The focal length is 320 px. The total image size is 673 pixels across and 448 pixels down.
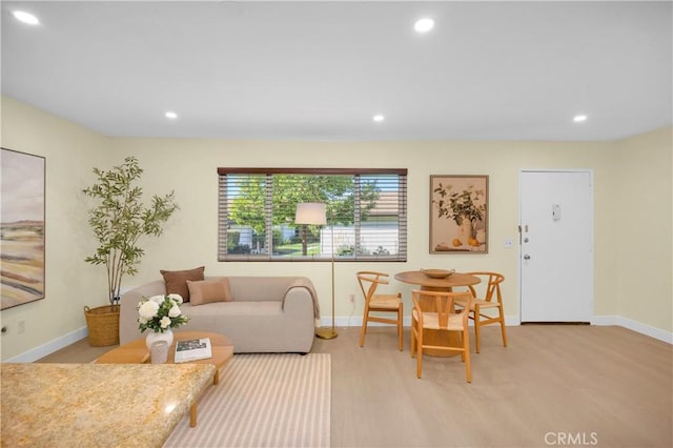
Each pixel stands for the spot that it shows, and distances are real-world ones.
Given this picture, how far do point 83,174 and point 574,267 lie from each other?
6.53 m

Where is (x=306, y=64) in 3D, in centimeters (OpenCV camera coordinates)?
(-22, -118, 233)

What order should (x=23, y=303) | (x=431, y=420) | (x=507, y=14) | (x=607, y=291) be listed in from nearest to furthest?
1. (x=507, y=14)
2. (x=431, y=420)
3. (x=23, y=303)
4. (x=607, y=291)

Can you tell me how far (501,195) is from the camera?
4.41 metres

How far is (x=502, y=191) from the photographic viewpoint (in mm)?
4410

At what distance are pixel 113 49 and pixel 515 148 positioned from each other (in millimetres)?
4626

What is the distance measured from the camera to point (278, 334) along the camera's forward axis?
339 centimetres

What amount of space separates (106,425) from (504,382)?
309 cm

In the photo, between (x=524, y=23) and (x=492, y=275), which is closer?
(x=524, y=23)

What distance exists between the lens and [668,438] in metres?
2.10

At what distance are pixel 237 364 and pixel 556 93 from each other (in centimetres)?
394

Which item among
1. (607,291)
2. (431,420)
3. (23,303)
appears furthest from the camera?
(607,291)

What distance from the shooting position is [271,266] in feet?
14.2

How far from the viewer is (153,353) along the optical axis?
88.8 inches

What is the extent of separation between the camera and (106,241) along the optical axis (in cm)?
408

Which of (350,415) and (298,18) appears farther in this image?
(350,415)

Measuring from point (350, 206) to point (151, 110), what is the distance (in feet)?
8.43

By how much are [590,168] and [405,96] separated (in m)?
3.30

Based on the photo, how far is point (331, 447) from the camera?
6.59ft

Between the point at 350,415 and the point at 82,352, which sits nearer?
the point at 350,415

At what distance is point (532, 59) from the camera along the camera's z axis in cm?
228

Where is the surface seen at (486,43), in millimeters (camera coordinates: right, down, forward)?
(984, -1184, 2076)

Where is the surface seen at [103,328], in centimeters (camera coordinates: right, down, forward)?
(-265, 119, 360)
